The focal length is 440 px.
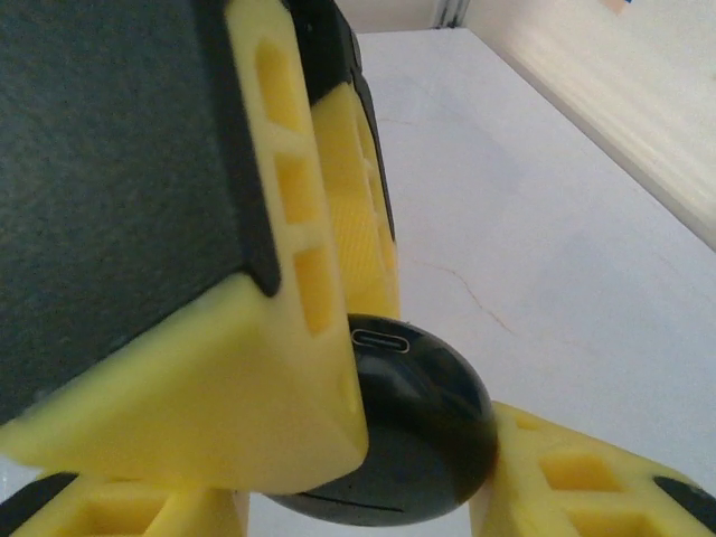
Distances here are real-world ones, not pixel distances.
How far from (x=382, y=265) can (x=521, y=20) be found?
675 mm

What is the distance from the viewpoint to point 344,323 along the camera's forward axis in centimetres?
6.2

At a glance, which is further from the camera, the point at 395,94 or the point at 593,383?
the point at 395,94

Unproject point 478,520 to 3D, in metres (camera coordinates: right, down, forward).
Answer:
(0.021, 0.044, 0.076)

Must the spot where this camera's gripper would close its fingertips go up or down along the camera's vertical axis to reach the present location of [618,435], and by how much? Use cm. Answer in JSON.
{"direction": "down", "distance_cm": 8.7}

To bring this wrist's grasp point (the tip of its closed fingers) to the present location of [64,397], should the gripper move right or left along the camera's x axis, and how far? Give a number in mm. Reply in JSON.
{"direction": "left", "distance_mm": 30}

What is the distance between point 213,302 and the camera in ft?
0.13

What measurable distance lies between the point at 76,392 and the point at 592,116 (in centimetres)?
65.6

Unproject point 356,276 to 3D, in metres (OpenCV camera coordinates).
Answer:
(0.000, 0.002, 0.102)

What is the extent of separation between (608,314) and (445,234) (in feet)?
0.51

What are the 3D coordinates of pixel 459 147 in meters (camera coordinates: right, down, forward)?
(0.115, -0.136, 0.490)

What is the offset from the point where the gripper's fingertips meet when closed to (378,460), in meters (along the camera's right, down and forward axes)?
(0.002, -0.002, -0.021)

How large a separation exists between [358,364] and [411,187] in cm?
38.2

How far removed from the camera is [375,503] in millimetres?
82

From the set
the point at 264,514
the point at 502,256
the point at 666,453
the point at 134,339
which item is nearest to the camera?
the point at 134,339

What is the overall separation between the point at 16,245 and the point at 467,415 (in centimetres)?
6.4

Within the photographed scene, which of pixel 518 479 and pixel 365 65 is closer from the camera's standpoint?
pixel 518 479

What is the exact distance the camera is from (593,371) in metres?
0.34

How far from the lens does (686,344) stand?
375 mm

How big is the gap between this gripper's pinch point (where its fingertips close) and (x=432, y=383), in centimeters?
3.1

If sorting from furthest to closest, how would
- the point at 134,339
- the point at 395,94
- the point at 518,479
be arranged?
the point at 395,94
the point at 518,479
the point at 134,339

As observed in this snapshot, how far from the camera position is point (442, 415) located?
0.225 ft

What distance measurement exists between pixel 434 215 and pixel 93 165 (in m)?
0.39

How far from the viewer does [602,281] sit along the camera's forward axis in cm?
40.3

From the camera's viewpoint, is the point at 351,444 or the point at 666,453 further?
the point at 666,453

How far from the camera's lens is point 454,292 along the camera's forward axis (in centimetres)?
36.5

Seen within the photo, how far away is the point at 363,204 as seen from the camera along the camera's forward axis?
0.327 feet
